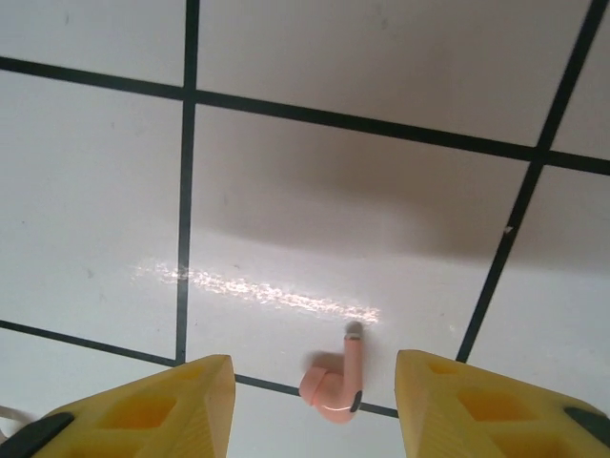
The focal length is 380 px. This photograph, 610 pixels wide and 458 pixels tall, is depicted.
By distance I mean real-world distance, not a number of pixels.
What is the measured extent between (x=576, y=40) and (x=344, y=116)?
2.32 inches

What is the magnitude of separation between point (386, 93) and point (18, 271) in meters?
0.146

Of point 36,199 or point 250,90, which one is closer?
point 250,90

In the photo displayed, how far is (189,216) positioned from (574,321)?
0.127 metres

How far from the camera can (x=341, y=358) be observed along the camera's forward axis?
135mm

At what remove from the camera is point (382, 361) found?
0.436ft

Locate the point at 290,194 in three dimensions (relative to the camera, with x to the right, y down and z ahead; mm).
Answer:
(-4, -12, 115)

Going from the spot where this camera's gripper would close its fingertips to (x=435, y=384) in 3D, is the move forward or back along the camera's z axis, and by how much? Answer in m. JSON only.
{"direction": "back", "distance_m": 0.022}

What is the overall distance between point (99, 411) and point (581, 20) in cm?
13.3

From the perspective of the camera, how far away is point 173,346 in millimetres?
144

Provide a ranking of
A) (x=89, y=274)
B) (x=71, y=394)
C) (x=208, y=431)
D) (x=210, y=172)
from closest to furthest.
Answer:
(x=208, y=431), (x=210, y=172), (x=89, y=274), (x=71, y=394)

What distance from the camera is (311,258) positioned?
4.81 inches

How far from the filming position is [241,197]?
11.8 centimetres

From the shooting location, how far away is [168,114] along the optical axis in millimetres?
112

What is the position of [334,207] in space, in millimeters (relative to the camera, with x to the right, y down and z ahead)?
(9, -8, 115)

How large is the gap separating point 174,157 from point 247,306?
5.5cm

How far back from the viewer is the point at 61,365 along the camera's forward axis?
15.6cm

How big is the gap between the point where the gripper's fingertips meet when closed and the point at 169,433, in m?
0.042

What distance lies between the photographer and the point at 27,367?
159 mm

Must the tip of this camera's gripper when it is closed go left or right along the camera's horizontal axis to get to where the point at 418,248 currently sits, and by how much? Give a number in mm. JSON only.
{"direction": "right", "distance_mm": 33}

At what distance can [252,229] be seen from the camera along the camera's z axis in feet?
0.398

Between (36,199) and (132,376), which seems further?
(132,376)

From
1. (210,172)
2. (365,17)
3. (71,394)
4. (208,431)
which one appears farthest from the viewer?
(71,394)

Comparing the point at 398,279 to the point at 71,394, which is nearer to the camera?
the point at 398,279

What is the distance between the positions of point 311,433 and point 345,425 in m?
0.015

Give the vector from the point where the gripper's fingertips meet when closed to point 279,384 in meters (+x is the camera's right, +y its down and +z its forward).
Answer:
(-0.012, 0.023, 0.050)

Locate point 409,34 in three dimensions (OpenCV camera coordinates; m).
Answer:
(0.027, -0.051, 0.096)
